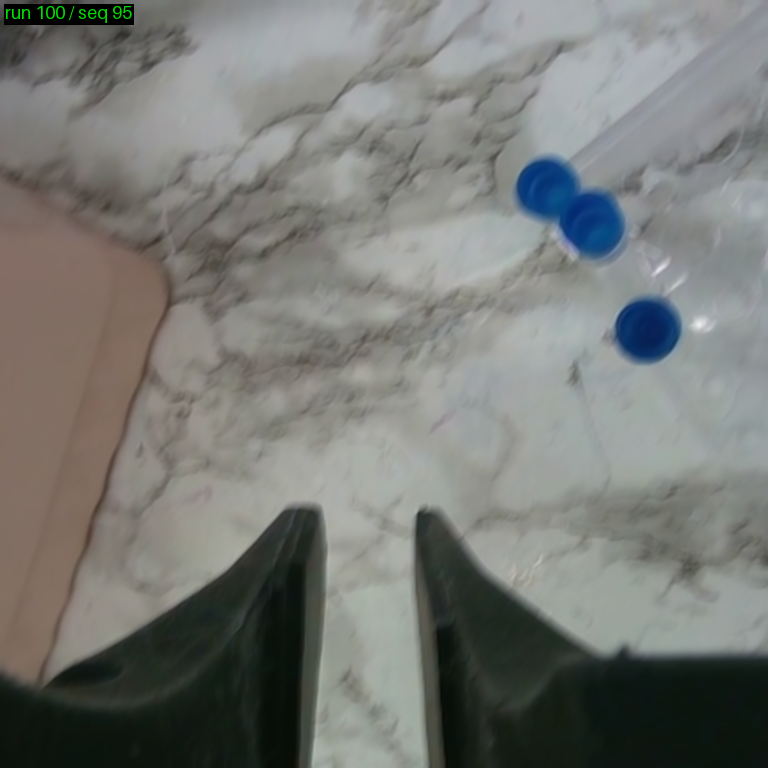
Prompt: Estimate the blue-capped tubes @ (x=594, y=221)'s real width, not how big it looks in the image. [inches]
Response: 0.5

